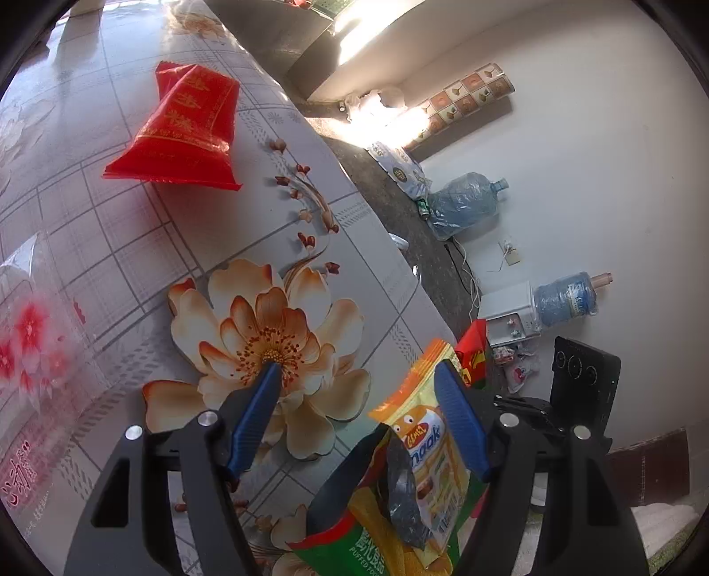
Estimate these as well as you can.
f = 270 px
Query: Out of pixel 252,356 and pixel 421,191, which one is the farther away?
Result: pixel 421,191
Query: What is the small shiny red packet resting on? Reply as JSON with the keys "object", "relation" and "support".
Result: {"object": "red packet", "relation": "on", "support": "table"}
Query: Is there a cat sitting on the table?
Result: No
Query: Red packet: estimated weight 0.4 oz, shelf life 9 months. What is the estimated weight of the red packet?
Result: 0.4 oz
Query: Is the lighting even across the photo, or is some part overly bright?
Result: Uneven, with an overexposed sunlit patch
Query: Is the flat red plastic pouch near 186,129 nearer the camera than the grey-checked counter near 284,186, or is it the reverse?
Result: the flat red plastic pouch
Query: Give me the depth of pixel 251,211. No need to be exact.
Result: 6 inches
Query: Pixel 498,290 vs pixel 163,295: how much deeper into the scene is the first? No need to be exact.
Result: 60 inches
